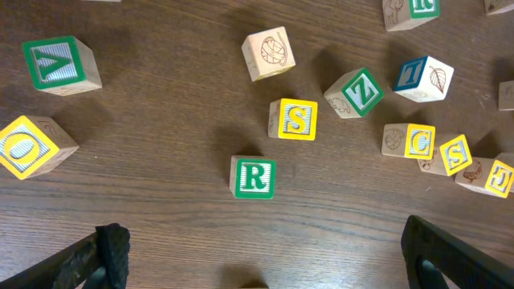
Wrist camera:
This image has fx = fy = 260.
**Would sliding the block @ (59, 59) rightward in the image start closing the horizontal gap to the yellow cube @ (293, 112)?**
yes

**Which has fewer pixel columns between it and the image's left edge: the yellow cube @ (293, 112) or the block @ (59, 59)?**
the block

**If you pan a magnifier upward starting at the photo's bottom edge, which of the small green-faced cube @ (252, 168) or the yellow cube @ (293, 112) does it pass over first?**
the small green-faced cube

